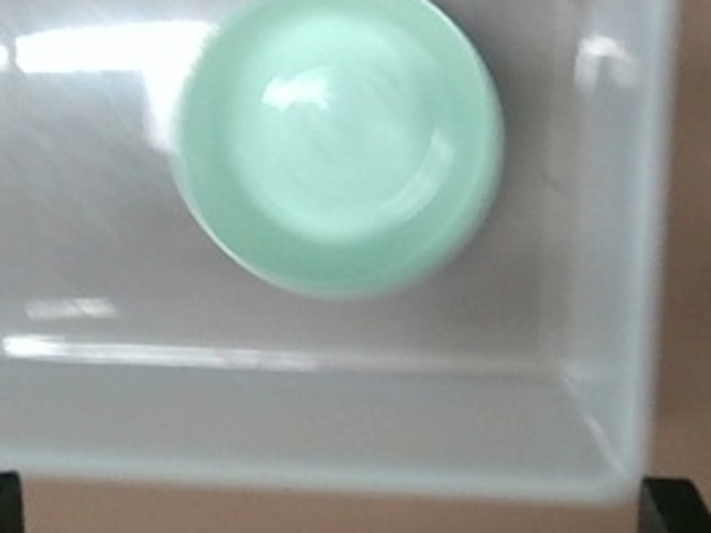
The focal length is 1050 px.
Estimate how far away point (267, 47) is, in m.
0.418
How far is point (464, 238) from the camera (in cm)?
43.9
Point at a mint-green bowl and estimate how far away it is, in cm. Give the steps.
Position in the image: (337, 141)
Endpoints: (224, 22), (453, 251)
Size in the image = sqrt((453 - 224)**2 + (251 - 22)**2) = 324 px
Actual size ~ 12.9 cm
Depth = focal length * actual size / size in the image = 1050 * 12.9 / 324 = 41.8 cm
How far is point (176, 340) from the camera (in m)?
0.441
